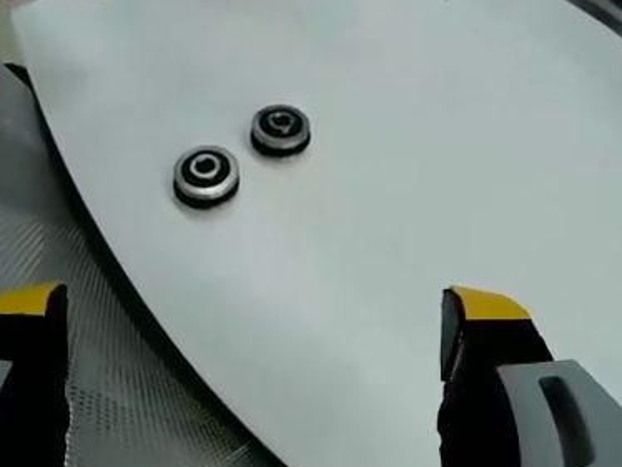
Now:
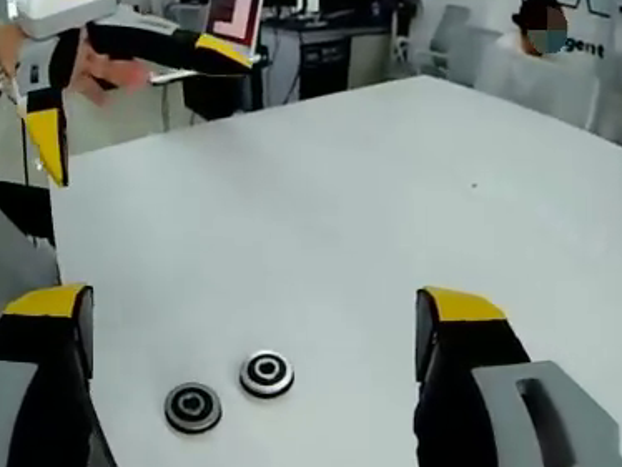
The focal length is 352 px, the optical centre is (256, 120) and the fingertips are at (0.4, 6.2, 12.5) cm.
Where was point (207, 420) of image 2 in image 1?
[224, 186]
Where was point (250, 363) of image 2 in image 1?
[261, 116]
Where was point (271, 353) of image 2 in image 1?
[283, 105]
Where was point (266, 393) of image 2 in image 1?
[284, 148]
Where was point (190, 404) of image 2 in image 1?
[203, 167]
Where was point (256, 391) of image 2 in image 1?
[272, 147]
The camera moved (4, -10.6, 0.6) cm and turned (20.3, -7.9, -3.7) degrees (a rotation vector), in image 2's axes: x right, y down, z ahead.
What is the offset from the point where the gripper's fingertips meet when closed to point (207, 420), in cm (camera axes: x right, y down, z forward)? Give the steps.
Same point in image 1: (224, 186)
Lens distortion: too large to triangulate
Estimated depth ~ 18.4 cm
Right of the camera ~ -3.5 cm
Down from the camera ~ 21.8 cm
Offset = (right, down, depth) - fingertips = (-3.5, 21.8, 18.4) - (0.4, 6.2, 12.5) = (-3.9, 15.6, 5.9) cm
Would the fingertips close on that exact spot? no
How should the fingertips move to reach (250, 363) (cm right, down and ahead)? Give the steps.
Same point in image 1: (261, 116)
Lens distortion: too large to triangulate
Estimated depth ~ 23.4 cm
Right of the camera ~ -0.5 cm
Down from the camera ~ 19.5 cm
Offset = (right, down, depth) - fingertips = (-0.5, 19.5, 23.4) - (0.4, 6.2, 12.5) = (-0.9, 13.3, 10.9) cm
Would the fingertips close on that exact spot? no
